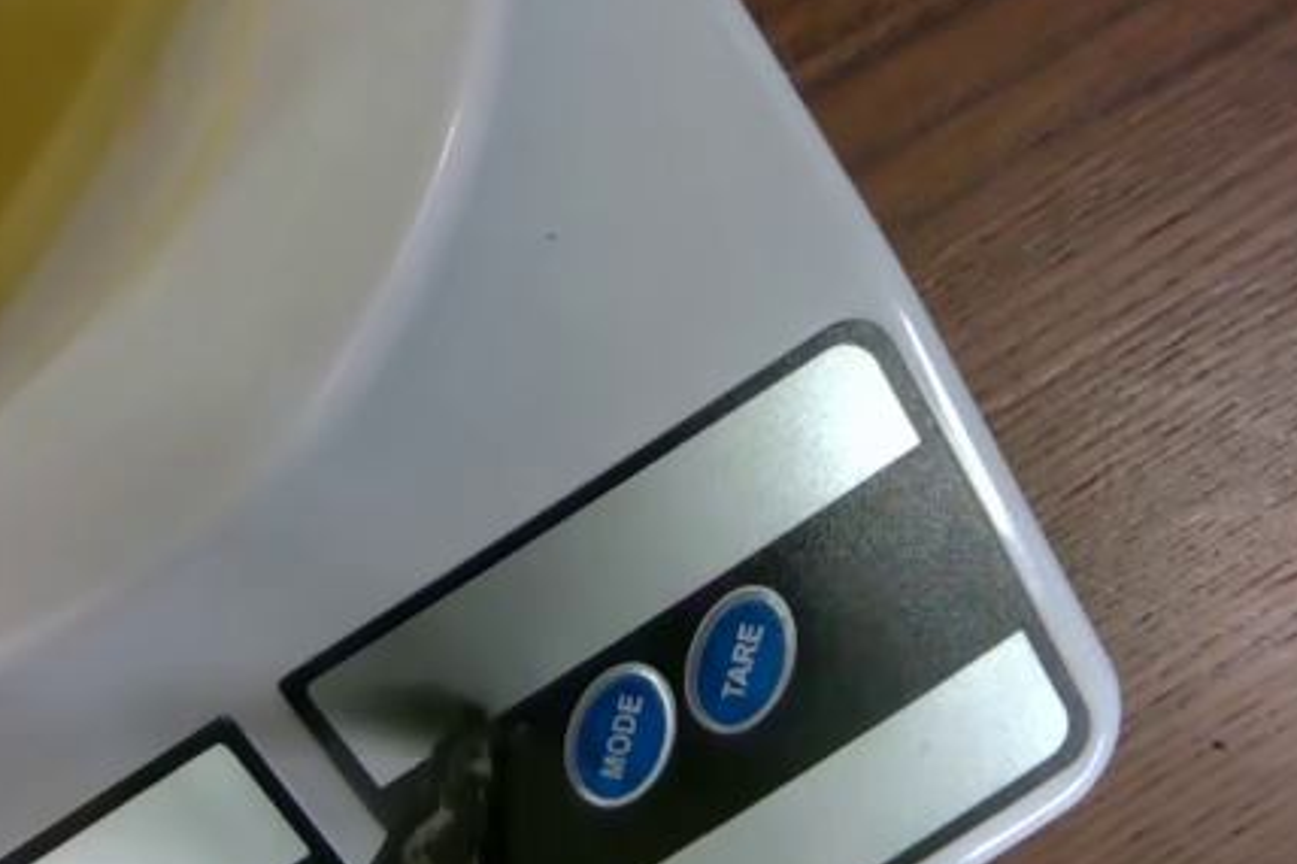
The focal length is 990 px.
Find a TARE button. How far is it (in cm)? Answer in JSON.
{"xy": [737, 656], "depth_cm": 10.1}
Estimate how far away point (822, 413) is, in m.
0.098
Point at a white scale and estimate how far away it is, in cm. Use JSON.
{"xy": [92, 813], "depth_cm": 9.7}
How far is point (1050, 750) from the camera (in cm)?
10.6
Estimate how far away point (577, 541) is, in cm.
9.8
